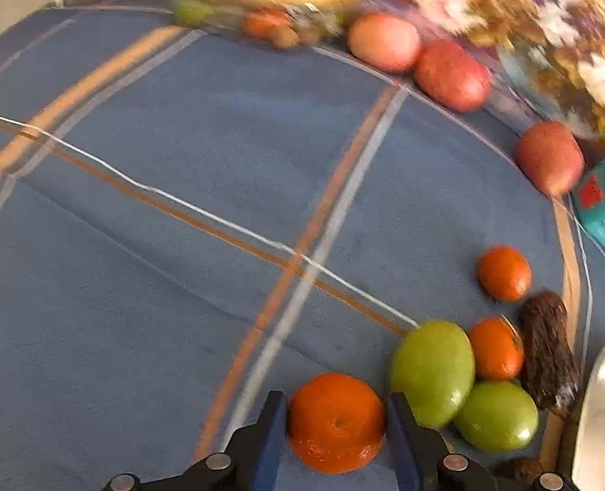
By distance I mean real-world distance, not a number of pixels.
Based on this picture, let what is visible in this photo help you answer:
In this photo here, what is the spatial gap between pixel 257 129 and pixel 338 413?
0.176 meters

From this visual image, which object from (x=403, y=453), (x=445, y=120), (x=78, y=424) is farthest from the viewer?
(x=445, y=120)

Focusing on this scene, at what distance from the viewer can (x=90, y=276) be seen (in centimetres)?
13.6

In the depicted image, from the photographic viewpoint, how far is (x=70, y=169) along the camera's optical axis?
6.40 inches

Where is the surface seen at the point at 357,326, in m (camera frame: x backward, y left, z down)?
(-0.156, -0.027, 0.039)

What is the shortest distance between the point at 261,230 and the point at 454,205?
0.137 meters

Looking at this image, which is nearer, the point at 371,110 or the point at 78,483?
the point at 78,483

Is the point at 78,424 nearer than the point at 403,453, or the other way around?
the point at 403,453

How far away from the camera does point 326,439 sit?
9.8 centimetres

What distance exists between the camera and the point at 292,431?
0.106m

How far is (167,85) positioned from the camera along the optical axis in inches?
8.44

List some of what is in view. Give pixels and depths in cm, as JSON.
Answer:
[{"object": "blue tablecloth", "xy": [115, 259], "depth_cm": 14.4}]

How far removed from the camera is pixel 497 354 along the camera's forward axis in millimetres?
140

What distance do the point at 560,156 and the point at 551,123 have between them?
39 mm

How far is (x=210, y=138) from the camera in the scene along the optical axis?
0.194 metres

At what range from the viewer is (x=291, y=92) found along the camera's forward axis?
0.234m

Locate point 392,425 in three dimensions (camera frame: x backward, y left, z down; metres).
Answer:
(-0.095, -0.030, 0.060)

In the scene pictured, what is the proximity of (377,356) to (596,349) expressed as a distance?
8.99 inches
